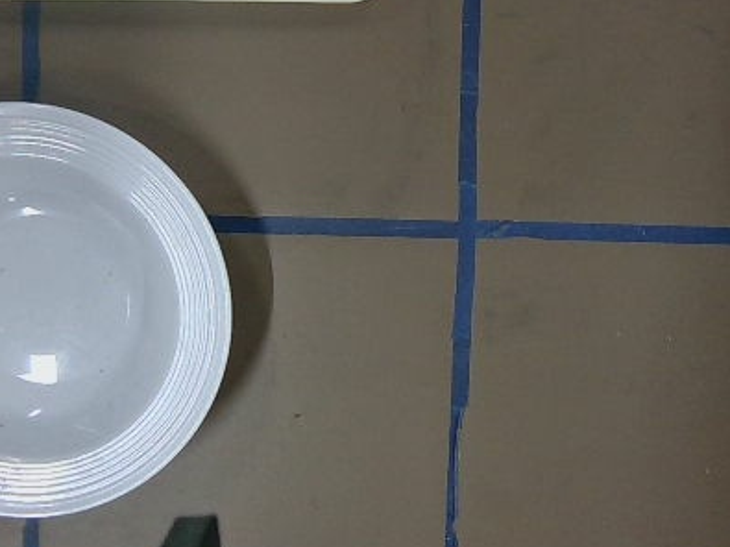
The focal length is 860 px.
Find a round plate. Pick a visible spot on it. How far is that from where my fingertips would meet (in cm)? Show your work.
Where the fingertips would meet: at (477, 529), depth ≈ 16.0 cm
Round plate: at (26, 285), depth ≈ 48.5 cm
Forward = object depth − fingertip depth = 48.5 − 16.0 = 32.5 cm
Right of the fingertips ≈ -23.0 cm
Down from the fingertips ≈ -2.1 cm
Straight-line distance = √(forward² + right² + down²) = √(32.5² + (-23.0)² + (-2.1)²) = 39.9 cm
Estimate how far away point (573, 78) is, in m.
0.484
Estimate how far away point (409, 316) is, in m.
0.494
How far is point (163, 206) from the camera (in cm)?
45.8
